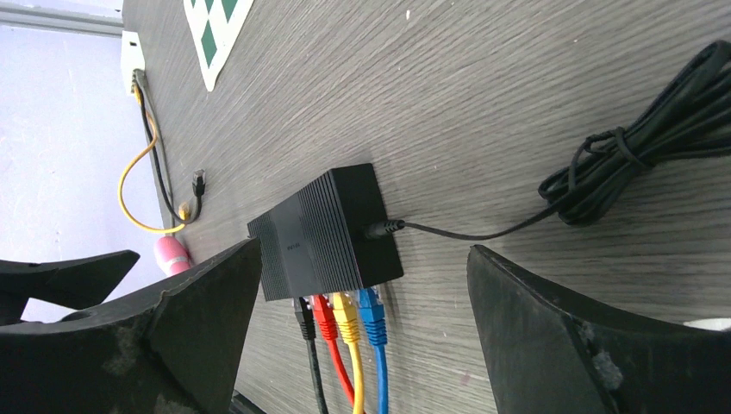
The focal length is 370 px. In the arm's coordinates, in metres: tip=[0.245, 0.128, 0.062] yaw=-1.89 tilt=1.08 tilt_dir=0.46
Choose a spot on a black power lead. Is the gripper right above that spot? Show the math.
Black power lead: at (681, 129)
Going straight down, the gripper lands at: (443, 231)
Error right in the picture ≈ 0.086 m
Error up in the picture ≈ 0.048 m
Picture right, in the arm's axes = (cos(yaw), sin(yaw)) = (cos(-1.89), sin(-1.89)) = (-0.314, -0.949)
Picture up, in the arm's axes = (-sin(yaw), cos(yaw)) = (0.949, -0.314)
Move = error right × picture right + error up × picture up = 0.086 × (-0.314, -0.949) + 0.048 × (0.949, -0.314) = (0.019, -0.097) m
Goal = tip + move = (0.245, 0.128) + (0.019, -0.097) = (0.264, 0.031) m
Length of the move = √(0.019² + (-0.097)²) = 0.099 m
Lined up (within 0.02 m)? 0.099 ≥ 0.02, so no
